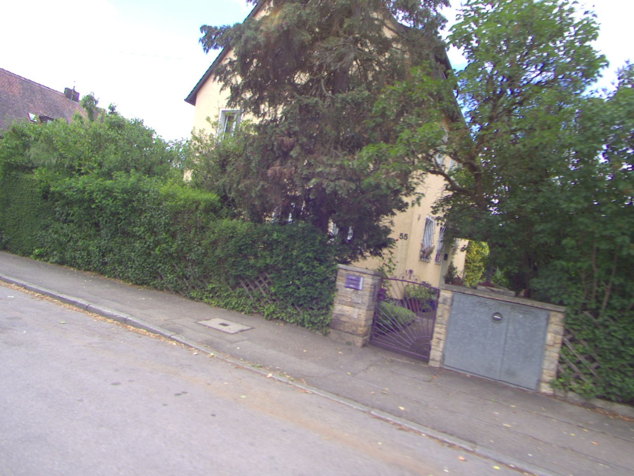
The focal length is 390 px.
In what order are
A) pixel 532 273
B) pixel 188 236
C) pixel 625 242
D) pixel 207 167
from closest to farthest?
pixel 625 242 < pixel 532 273 < pixel 188 236 < pixel 207 167

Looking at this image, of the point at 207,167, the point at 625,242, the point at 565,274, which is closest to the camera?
the point at 625,242

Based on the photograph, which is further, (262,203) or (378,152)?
(262,203)

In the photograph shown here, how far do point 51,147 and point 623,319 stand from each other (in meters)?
12.6

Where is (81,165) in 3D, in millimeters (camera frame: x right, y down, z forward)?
(-6027, -1781, 10189)

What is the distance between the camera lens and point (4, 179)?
11.3 m

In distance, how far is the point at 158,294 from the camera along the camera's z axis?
8.04 metres

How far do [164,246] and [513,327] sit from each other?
6517mm

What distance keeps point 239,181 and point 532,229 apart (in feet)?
15.8

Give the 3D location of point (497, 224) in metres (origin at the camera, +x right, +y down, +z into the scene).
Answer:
(2.73, -0.19, 5.88)

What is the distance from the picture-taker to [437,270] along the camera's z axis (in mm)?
14353

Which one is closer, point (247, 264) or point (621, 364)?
point (621, 364)

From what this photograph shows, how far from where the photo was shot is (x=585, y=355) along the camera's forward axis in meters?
4.81

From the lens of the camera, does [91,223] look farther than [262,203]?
Yes

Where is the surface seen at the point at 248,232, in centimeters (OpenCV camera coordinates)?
(-125, -10, 717)

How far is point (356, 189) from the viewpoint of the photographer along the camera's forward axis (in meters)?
5.89

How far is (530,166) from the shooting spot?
17.5ft

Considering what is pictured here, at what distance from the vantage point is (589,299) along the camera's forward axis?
5054 millimetres

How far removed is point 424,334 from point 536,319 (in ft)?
11.0

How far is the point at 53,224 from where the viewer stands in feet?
33.7

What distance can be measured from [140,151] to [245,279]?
4081 millimetres

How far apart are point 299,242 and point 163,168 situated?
165 inches

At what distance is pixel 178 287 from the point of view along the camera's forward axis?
8.02 metres
